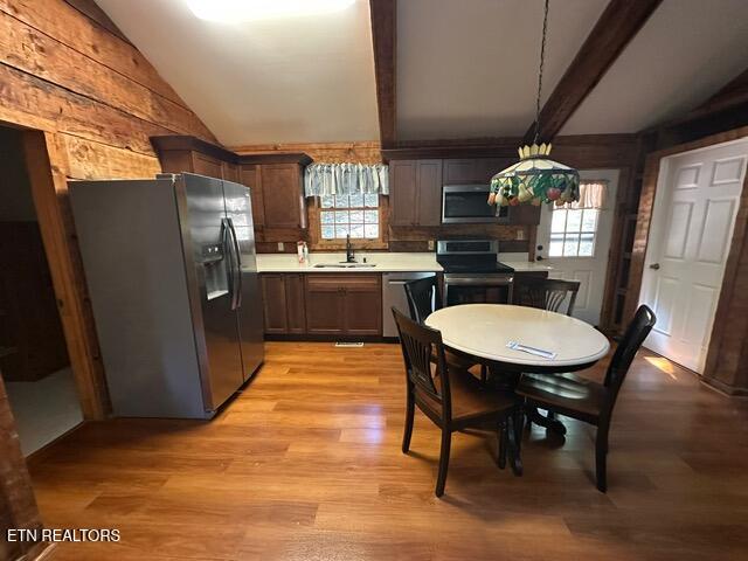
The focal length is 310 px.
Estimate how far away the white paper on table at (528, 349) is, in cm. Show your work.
Edge pixels: (507, 344), (555, 357)
Real span ≈ 25.8 cm
Span in the image = √((555 − 507)² + (357 − 344)²) = 50 px
Distance = focal length × real span / span in the image = 310 × 25.8 / 50 = 160.0 cm
